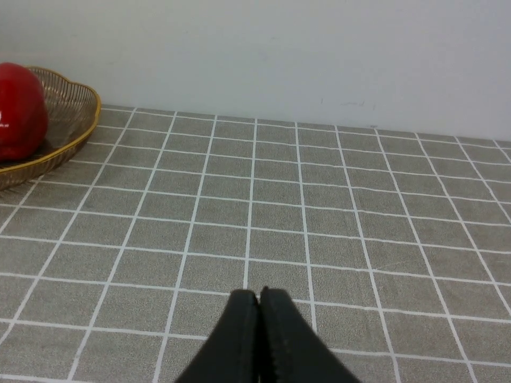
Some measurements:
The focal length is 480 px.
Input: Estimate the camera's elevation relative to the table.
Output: 23.4 cm.
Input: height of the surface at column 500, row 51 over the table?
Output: 10.1 cm.
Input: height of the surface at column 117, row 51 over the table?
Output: 6.4 cm.
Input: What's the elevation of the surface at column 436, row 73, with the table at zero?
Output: 7.2 cm.
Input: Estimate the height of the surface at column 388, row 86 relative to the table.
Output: 5.2 cm.
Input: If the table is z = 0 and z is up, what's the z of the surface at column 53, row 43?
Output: 6.6 cm.
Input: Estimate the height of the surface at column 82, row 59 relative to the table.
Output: 5.1 cm.
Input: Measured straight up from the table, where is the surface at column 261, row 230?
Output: 0.0 cm.
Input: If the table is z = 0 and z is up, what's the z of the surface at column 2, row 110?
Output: 5.4 cm.
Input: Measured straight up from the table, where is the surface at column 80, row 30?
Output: 8.3 cm.
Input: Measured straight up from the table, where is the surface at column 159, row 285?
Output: 0.0 cm.
